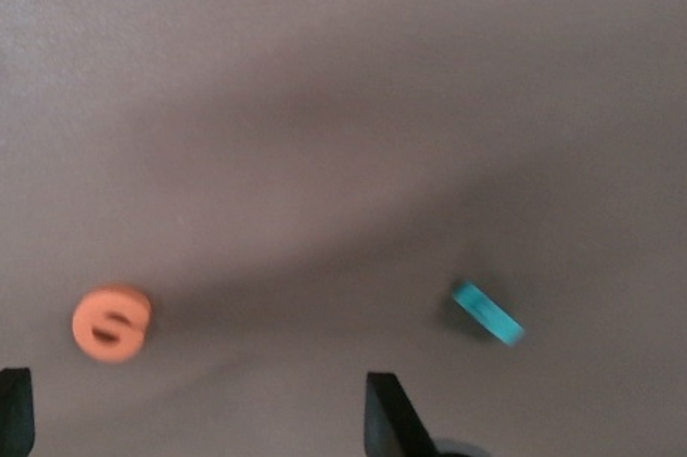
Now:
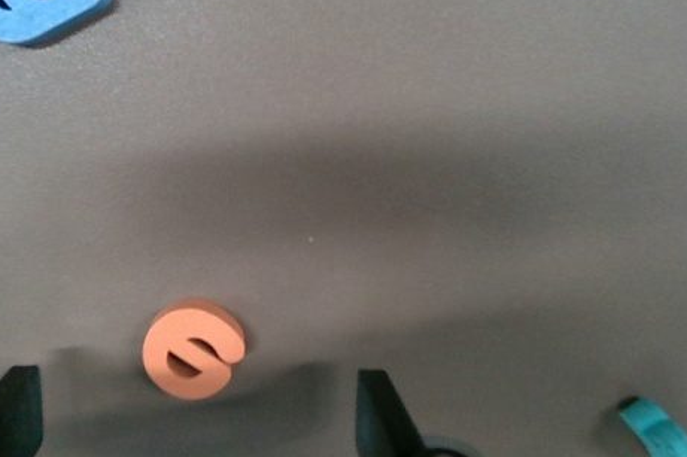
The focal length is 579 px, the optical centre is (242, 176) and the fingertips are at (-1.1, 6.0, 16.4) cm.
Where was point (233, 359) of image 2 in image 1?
[142, 325]
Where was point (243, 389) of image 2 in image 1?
[158, 343]
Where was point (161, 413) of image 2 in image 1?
[101, 375]
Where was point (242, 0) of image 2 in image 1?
[78, 52]
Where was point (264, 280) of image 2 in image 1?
[153, 258]
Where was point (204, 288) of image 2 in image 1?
[110, 274]
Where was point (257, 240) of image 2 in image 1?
[140, 229]
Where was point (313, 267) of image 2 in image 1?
[188, 240]
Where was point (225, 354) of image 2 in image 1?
[136, 322]
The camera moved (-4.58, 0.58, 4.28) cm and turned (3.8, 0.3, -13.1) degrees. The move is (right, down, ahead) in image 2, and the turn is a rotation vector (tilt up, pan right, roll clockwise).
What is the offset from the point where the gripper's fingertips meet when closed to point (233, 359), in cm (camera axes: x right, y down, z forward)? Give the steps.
Match in image 1: (142, 325)
Lens distortion: small
Corrected for the turn = (142, 325) rotated by (-3.8, -0.3, 13.1) degrees = (101, 339)
Parallax in x = 101 - 233 = -132 px
Pixels from centre = 101 - 242 = -141 px
Depth = (focal length · move right - pixels from centre · move ahead) / parallax = (579 · (-4.58) - (-141) · 4.28) / (-132) = (-2651.82 - (-603.48)) / (-132) = -2048.34 / (-132) = 15.5 cm
Right of the camera = (x - centre x) · depth / focal length = (233 - 242) · 15.5 / 579 = -0.2 cm
Down from the camera = (y - centre y) · depth / focal length = (359 - 176) · 15.5 / 579 = 4.9 cm
From the fingertips = (right, down, depth) - fingertips = (-0.2, 4.9, 15.5) - (-1.1, 6.0, 16.4) = (0.9, -1.1, -0.9) cm
Is that point where the fingertips would close? maybe
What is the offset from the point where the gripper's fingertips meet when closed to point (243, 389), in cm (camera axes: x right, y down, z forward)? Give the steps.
Match in image 1: (158, 343)
Lens distortion: small
Corrected for the turn = (158, 343) rotated by (-3.8, -0.3, 13.1) degrees = (112, 361)
Parallax in x = 112 - 243 = -131 px
Pixels from centre = 112 - 242 = -130 px
Depth = (focal length · move right - pixels from centre · move ahead) / parallax = (579 · (-4.58) - (-130) · 4.28) / (-131) = (-2651.82 - (-556.4)) / (-131) = -2095.42 / (-131) = 16.0 cm
Right of the camera = (x - centre x) · depth / focal length = (243 - 242) · 16.0 / 579 = 0.0 cm
Down from the camera = (y - centre y) · depth / focal length = (389 - 176) · 16.0 / 579 = 5.9 cm
From the fingertips = (right, down, depth) - fingertips = (0.0, 5.9, 16.0) - (-1.1, 6.0, 16.4) = (1.1, -0.1, -0.4) cm
Is that point where the fingertips would close? yes
